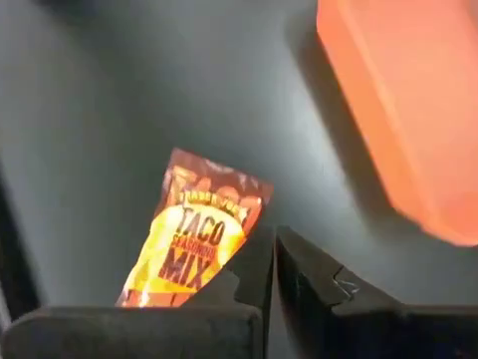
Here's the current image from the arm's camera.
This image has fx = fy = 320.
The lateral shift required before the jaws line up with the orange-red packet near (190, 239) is 4.8 centimeters left.
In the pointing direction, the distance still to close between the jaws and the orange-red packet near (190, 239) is 10.2 centimeters.
